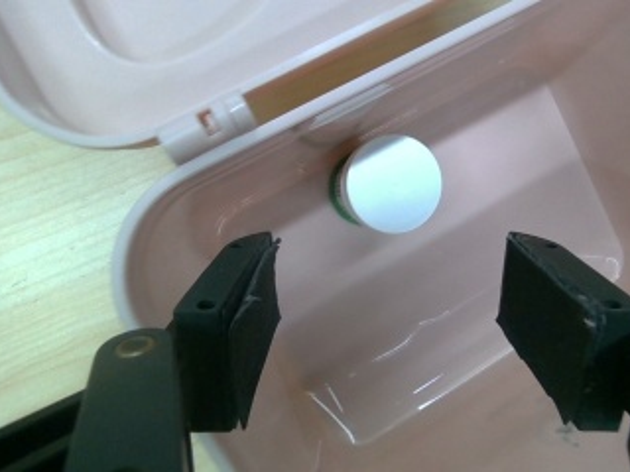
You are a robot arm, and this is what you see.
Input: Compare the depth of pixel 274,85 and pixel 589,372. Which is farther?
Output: pixel 274,85
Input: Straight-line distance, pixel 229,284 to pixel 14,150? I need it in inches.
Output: 7.3 inches
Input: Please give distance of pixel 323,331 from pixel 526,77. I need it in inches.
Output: 7.1 inches
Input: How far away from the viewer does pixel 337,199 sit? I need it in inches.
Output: 8.4 inches
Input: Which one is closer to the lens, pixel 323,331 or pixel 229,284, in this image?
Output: pixel 229,284
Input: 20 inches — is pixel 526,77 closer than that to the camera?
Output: yes
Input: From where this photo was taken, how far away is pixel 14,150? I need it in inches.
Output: 8.2 inches
